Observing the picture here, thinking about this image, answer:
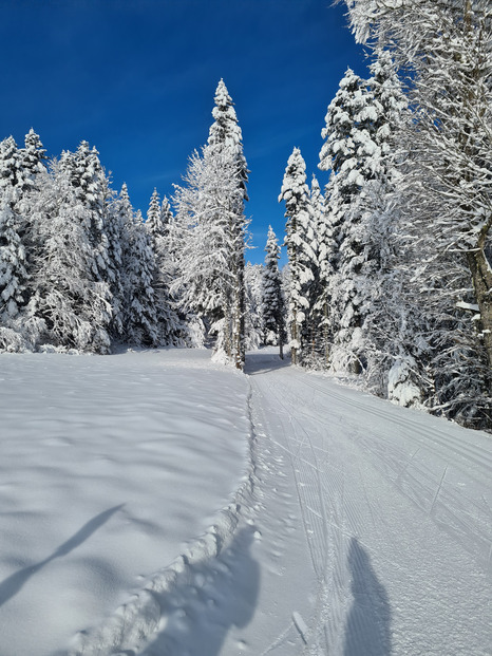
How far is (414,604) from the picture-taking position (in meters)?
2.32

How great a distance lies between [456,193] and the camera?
20.5 ft

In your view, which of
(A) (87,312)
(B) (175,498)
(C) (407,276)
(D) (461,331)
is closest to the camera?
(B) (175,498)

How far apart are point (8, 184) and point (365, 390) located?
2644cm

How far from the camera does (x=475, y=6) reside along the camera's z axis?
6.22 m

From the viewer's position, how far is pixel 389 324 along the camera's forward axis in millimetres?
10961

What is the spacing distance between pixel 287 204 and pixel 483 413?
66.0 feet

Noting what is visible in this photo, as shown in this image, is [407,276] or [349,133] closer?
[407,276]

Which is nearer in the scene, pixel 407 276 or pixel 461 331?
pixel 461 331

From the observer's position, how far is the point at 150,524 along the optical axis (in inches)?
102

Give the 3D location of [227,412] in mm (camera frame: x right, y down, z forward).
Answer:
(-390, 1784, 6953)

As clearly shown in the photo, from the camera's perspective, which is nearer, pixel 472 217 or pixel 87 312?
pixel 472 217

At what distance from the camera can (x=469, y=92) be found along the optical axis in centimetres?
608

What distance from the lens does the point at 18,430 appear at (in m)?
4.15

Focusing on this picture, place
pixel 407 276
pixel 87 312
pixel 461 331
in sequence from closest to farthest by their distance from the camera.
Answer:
1. pixel 461 331
2. pixel 407 276
3. pixel 87 312

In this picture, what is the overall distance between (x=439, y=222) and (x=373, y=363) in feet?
21.6

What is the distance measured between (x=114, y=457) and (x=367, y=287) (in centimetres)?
1003

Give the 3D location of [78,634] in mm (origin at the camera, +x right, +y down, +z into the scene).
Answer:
(-828, 1516, 1630)

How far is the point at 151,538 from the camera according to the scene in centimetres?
244

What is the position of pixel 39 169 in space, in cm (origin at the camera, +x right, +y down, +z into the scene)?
(-1478, -1134, 2358)

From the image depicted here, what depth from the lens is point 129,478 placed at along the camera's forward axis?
3281 millimetres

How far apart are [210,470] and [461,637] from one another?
252 cm

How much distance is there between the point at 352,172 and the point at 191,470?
49.3ft
